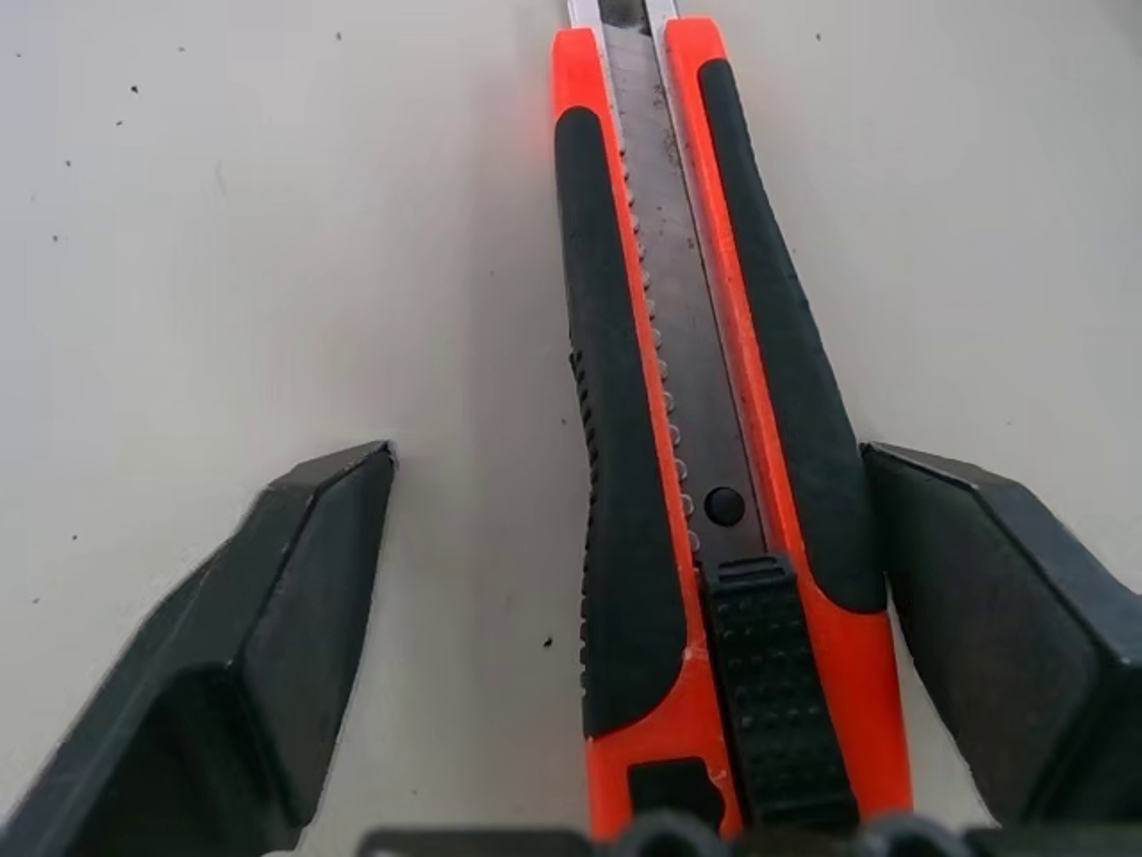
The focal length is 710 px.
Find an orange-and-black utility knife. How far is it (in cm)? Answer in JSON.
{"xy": [743, 695], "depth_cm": 7.4}
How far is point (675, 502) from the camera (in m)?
0.08
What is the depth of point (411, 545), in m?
0.10
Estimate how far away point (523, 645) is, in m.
0.09
